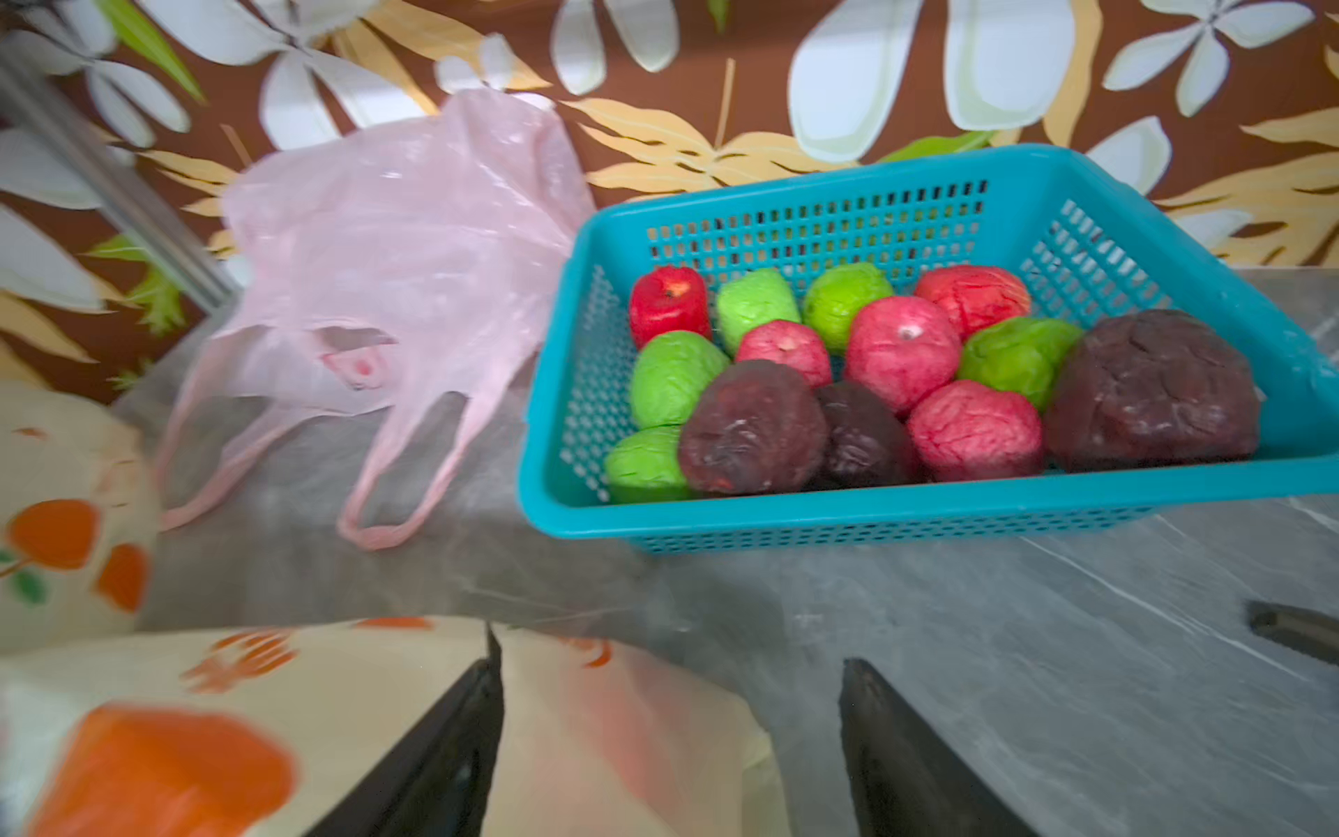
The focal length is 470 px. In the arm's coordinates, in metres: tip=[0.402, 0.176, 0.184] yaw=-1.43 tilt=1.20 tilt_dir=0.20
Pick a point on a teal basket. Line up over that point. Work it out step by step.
Teal basket: at (1025, 210)
Where the gripper would land: (726, 792)
Gap right in the picture: about 0.245 m
Gap up in the picture: about 0.306 m
Picture right, in the arm's axes = (cos(yaw), sin(yaw)) = (cos(-1.43), sin(-1.43)) = (0.140, -0.990)
Picture up, in the arm's axes = (-sin(yaw), cos(yaw)) = (0.990, 0.140)
Move = gap right * picture right + gap up * picture up = 0.245 * (0.140, -0.990) + 0.306 * (0.990, 0.140) = (0.337, -0.200) m
Goal = tip + move = (0.402, 0.176) + (0.337, -0.200) = (0.739, -0.024) m
Distance to move = sqrt(0.337^2 + (-0.200)^2) = 0.392 m
Lined up before moving (within 0.02 m)? 0.392 >= 0.02, so no
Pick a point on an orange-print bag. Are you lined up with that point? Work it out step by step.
Orange-print bag: at (443, 725)
Where the gripper would land: (726, 792)
Gap right in the picture: about -0.033 m
Gap up in the picture: about -0.011 m (as if seen from straight overhead; perspective puts the point's pixel above the landing spot)
Picture right, in the arm's axes = (cos(yaw), sin(yaw)) = (cos(-1.43), sin(-1.43)) = (0.140, -0.990)
Picture up, in the arm's axes = (-sin(yaw), cos(yaw)) = (0.990, 0.140)
Move = gap right * picture right + gap up * picture up = -0.033 * (0.140, -0.990) + (-0.011) * (0.990, 0.140) = (-0.016, 0.031) m
Goal = tip + move = (0.402, 0.176) + (-0.016, 0.031) = (0.386, 0.207) m
Distance to move = sqrt((-0.016)^2 + 0.031^2) = 0.035 m
Lined up (within 0.02 m)? 0.035 >= 0.02, so no
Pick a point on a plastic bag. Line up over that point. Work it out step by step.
Plastic bag: at (406, 231)
Where the gripper would land: (726, 792)
Gap right in the picture: about -0.216 m
Gap up in the picture: about 0.321 m
Picture right, in the arm's axes = (cos(yaw), sin(yaw)) = (cos(-1.43), sin(-1.43)) = (0.140, -0.990)
Picture up, in the arm's axes = (-sin(yaw), cos(yaw)) = (0.990, 0.140)
Move = gap right * picture right + gap up * picture up = -0.216 * (0.140, -0.990) + 0.321 * (0.990, 0.140) = (0.288, 0.259) m
Goal = tip + move = (0.402, 0.176) + (0.288, 0.259) = (0.690, 0.435) m
Distance to move = sqrt(0.288^2 + 0.259^2) = 0.387 m
Lined up before moving (within 0.02 m)? 0.387 >= 0.02, so no
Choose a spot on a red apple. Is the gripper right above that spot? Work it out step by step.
Red apple: at (667, 306)
Where the gripper would land: (726, 792)
Gap right in the picture: about -0.018 m
Gap up in the picture: about 0.258 m
Picture right, in the arm's axes = (cos(yaw), sin(yaw)) = (cos(-1.43), sin(-1.43)) = (0.140, -0.990)
Picture up, in the arm's axes = (-sin(yaw), cos(yaw)) = (0.990, 0.140)
Move = gap right * picture right + gap up * picture up = -0.018 * (0.140, -0.990) + 0.258 * (0.990, 0.140) = (0.253, 0.054) m
Goal = tip + move = (0.402, 0.176) + (0.253, 0.054) = (0.655, 0.230) m
Distance to move = sqrt(0.253^2 + 0.054^2) = 0.259 m
Lined up (within 0.02 m)? 0.259 >= 0.02, so no
